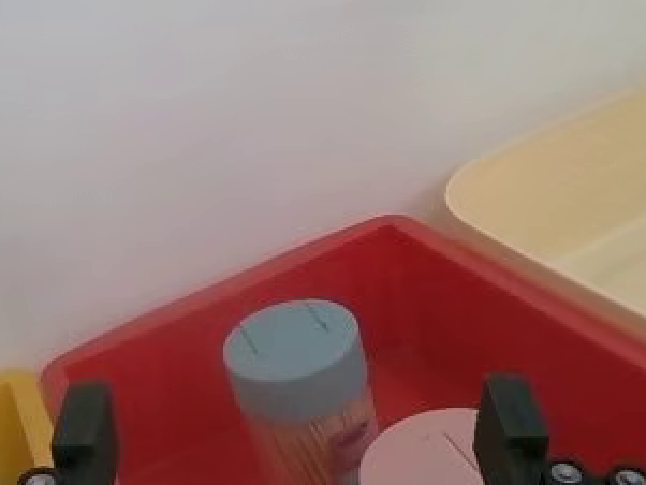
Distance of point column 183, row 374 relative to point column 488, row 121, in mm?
201 millimetres
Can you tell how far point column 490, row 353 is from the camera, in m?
0.355 metres
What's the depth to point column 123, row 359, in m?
0.361 metres
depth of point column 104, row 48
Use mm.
336 millimetres
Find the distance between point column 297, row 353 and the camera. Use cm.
30.0 centimetres
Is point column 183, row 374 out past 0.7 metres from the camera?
No
